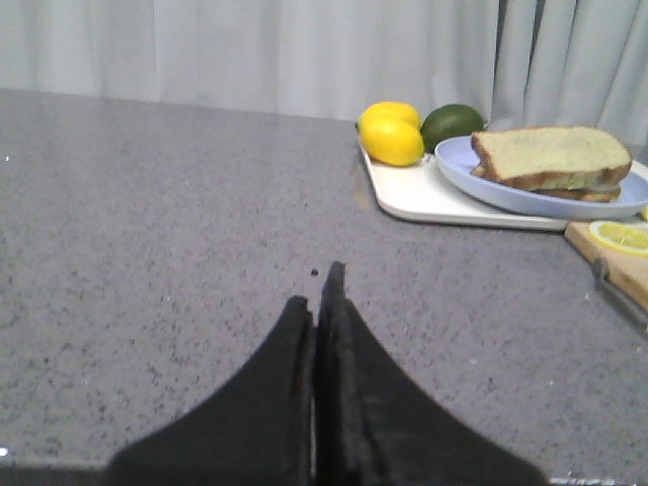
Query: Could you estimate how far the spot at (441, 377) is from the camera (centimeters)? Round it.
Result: The camera is 28 centimeters from the spot at (441, 377).
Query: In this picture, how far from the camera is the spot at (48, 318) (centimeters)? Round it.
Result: Approximately 29 centimeters.
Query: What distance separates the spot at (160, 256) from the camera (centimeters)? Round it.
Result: 37 centimeters or so.
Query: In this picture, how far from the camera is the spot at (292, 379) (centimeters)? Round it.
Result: It's about 8 centimeters away.
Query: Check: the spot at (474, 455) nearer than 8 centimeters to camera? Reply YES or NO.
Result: YES
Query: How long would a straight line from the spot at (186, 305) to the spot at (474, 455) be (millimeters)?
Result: I'd say 280 millimeters.
